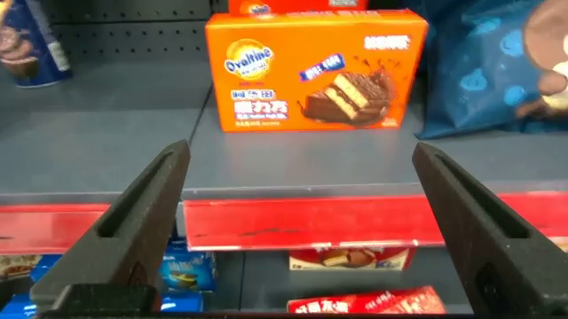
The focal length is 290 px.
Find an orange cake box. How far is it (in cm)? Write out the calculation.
Position in the image: (314, 69)
Endpoints: (212, 73), (415, 68)
Apparent size = sqrt((415 - 212)**2 + (73 - 68)**2) = 203 px
Physical size ~ 17.7 cm
Distance from the camera = focal length * physical size / apparent size = 290 * 17.7 / 203 = 25.3 cm
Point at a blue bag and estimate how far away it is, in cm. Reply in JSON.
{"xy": [498, 58], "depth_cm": 23.8}
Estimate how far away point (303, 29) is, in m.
0.234
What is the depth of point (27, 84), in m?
0.366
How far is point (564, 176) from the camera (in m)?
0.226
